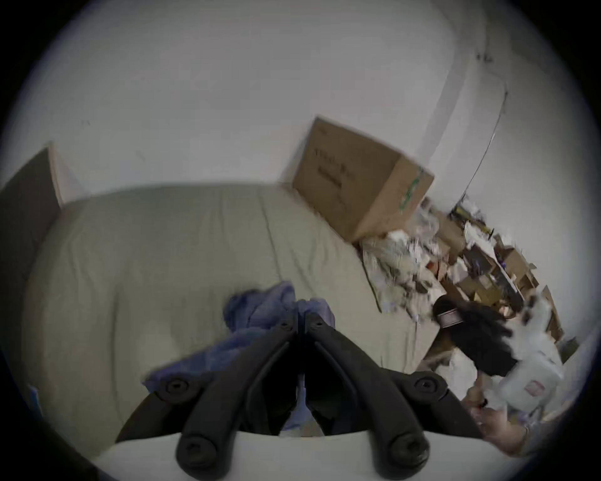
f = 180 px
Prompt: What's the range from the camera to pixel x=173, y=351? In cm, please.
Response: 27.5cm

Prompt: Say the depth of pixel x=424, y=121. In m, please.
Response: 1.229m

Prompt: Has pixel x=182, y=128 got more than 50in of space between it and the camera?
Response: No

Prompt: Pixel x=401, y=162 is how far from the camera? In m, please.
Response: 0.586m

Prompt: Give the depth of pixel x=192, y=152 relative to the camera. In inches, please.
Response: 27.2in

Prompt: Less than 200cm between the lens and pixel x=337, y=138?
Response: Yes

